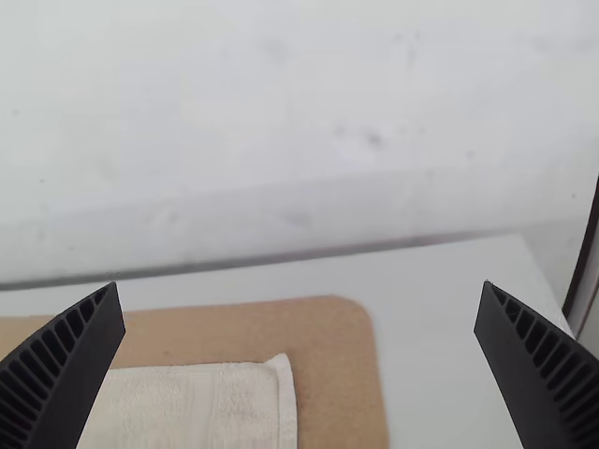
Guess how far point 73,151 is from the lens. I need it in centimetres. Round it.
72 cm
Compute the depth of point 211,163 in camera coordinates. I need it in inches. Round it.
30 in
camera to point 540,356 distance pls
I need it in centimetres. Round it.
10 cm
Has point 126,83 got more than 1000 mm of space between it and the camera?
no
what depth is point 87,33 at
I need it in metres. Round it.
0.61 m
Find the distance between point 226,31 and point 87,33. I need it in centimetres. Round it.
20 cm
